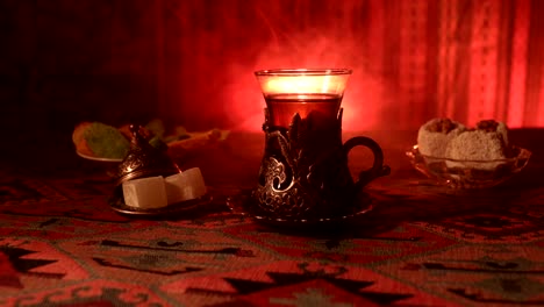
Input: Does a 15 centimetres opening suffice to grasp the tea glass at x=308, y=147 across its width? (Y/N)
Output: Y
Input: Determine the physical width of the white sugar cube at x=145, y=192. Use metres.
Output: around 0.029 metres
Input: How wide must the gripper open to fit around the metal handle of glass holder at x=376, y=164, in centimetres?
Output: around 3.0 centimetres
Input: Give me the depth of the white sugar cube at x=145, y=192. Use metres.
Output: around 0.672 metres
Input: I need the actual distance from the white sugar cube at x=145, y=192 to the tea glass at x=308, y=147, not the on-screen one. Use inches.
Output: around 4.8 inches
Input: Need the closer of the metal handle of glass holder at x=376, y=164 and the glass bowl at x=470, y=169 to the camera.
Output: the metal handle of glass holder
